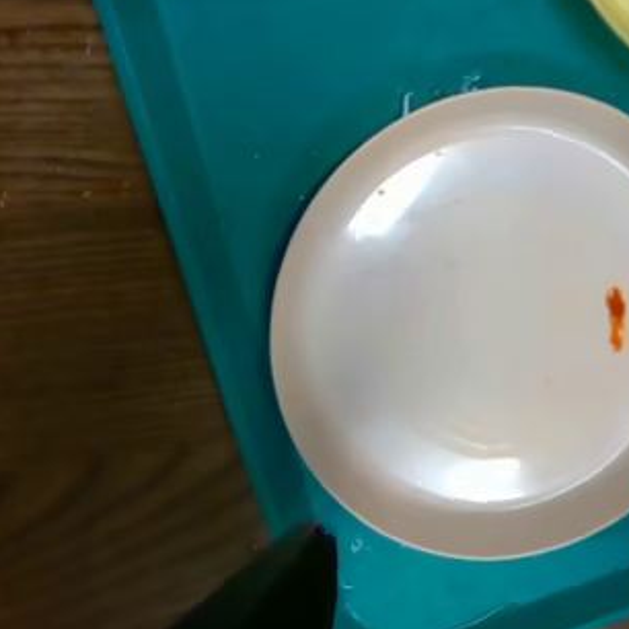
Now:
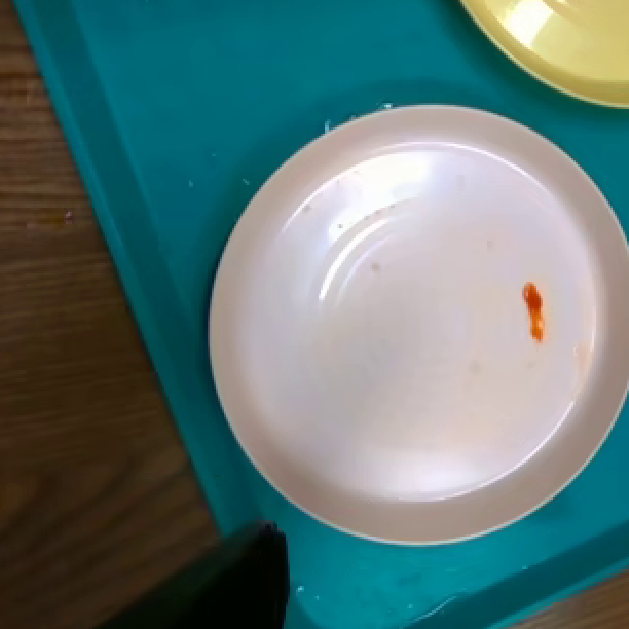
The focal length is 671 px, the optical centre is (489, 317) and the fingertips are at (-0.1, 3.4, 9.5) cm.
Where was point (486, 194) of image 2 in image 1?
[576, 188]
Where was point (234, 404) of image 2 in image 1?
[291, 401]
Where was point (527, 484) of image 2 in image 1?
[591, 499]
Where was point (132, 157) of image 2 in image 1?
[196, 125]
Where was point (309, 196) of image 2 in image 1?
[385, 180]
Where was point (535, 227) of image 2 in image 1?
[626, 227]
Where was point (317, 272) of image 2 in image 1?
[388, 263]
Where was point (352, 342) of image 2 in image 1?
[419, 340]
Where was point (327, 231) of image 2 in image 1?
[402, 219]
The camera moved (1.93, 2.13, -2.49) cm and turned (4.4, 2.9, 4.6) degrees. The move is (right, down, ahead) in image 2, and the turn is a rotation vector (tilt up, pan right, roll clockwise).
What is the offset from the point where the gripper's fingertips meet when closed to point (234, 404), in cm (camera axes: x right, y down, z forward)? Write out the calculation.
In image 1: (291, 401)
Lens distortion: small
Corrected for the turn = (291, 401) rotated by (-4.4, -2.9, -4.6) degrees = (260, 473)
Parallax in y = 473 - 404 = 69 px
Pixels from centre = 473 - 317 = 156 px
Depth = (focal length * move down - pixels from centre * move ahead) / parallax = (671 * 2.13 - 156 * (-2.49)) / 69 = (1429.23 - (-388.44)) / 69 = 1817.67 / 69 = 26.3 cm
Right of the camera = (x - centre x) * depth / focal length = (234 - 489) * 26.3 / 671 = -10.0 cm
Down from the camera = (y - centre y) * depth / focal length = (404 - 317) * 26.3 / 671 = 3.4 cm
From the fingertips = (right, down, depth) - fingertips = (-10.0, 3.4, 26.3) - (-0.1, 3.4, 9.5) = (-9.9, 0.0, 16.8) cm
Between the fingers? no
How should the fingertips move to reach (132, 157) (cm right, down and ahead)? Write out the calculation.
In image 1: (196, 125)
Lens distortion: small
Corrected for the turn = (196, 125) rotated by (-4.4, -2.9, -4.6) degrees = (148, 201)
Parallax in y = 201 - 157 = 44 px
Pixels from centre = 201 - 317 = -116 px
Depth = (focal length * move down - pixels from centre * move ahead) / parallax = (671 * 2.13 - (-116) * (-2.49)) / 44 = (1429.23 - 288.84) / 44 = 1140.39 / 44 = 25.9 cm
Right of the camera = (x - centre x) * depth / focal length = (132 - 489) * 25.9 / 671 = -13.8 cm
Down from the camera = (y - centre y) * depth / focal length = (157 - 317) * 25.9 / 671 = -6.2 cm
From the fingertips = (right, down, depth) - fingertips = (-13.8, -6.2, 25.9) - (-0.1, 3.4, 9.5) = (-13.7, -9.6, 16.4) cm
Between the fingers? no
